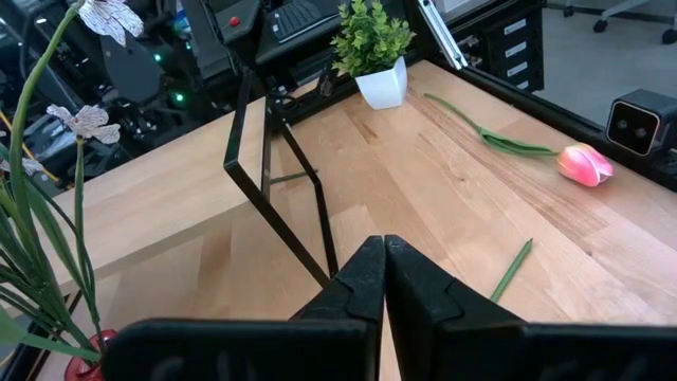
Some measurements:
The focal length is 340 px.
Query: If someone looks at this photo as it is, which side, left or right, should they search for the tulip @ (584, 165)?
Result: Right
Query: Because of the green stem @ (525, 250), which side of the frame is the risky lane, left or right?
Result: Right
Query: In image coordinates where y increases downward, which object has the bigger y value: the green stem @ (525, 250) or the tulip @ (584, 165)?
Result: The green stem
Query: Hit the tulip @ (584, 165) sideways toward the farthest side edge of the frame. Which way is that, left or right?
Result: Left
